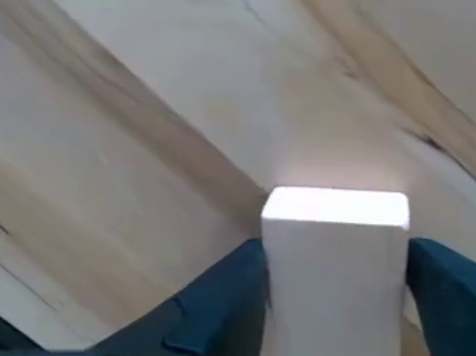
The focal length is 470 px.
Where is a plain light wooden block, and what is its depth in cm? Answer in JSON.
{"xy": [333, 230], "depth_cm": 8.6}
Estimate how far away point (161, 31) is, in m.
0.08
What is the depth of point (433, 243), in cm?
9.7
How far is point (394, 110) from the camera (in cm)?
8.5
